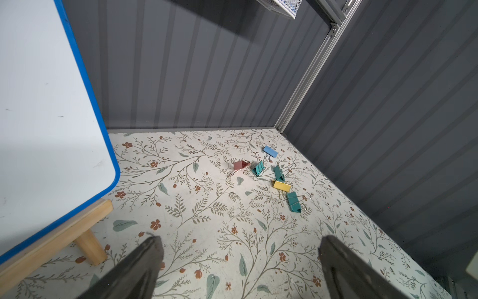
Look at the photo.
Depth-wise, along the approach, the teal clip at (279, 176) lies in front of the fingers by 35.2 centimeters.
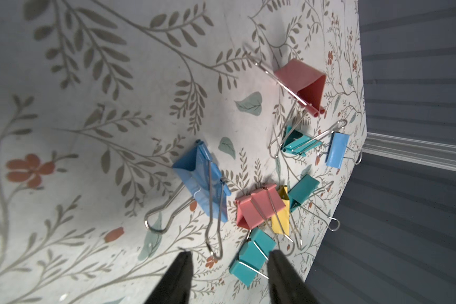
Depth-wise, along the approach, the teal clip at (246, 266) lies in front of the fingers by 5.2 centimeters.
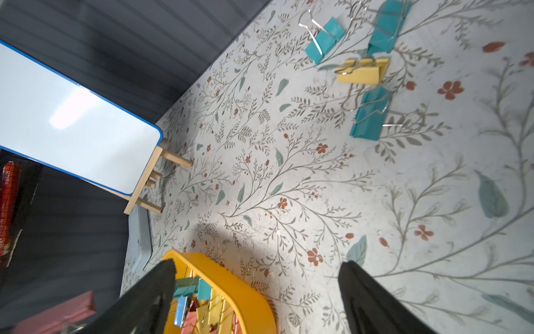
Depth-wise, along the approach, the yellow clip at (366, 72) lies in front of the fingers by 17.1 centimeters.
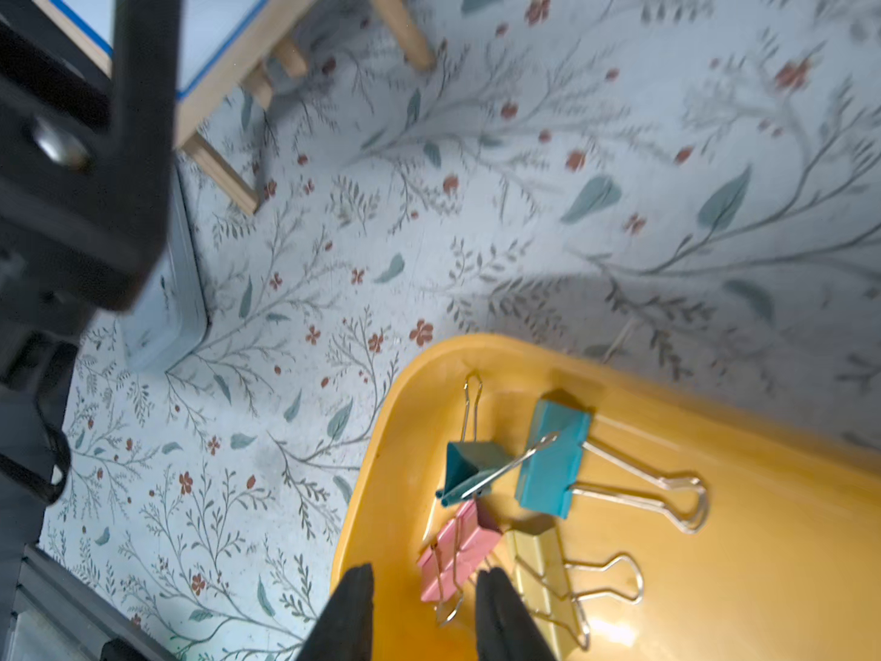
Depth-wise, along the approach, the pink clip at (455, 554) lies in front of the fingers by 8.4 centimeters.
